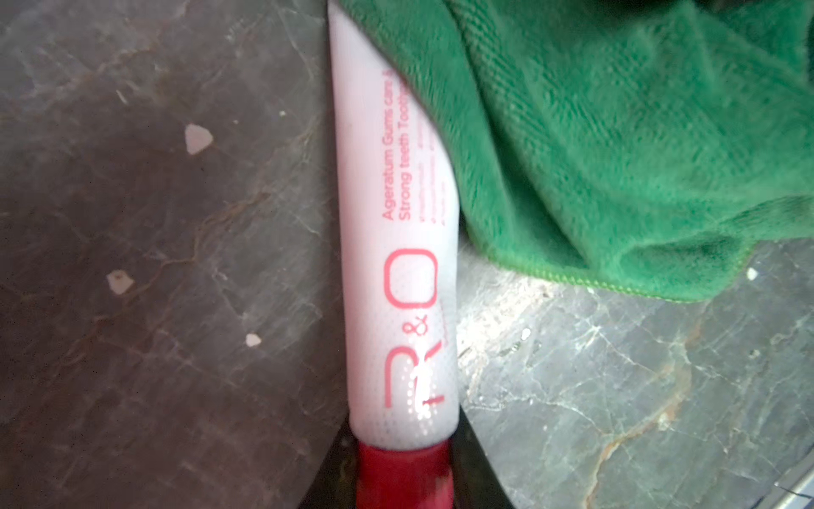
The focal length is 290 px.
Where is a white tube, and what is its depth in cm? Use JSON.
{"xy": [397, 181], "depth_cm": 7.5}
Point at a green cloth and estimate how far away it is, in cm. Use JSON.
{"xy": [625, 126], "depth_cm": 7.9}
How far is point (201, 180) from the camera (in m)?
0.092
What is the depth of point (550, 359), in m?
0.107
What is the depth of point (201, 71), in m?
0.091
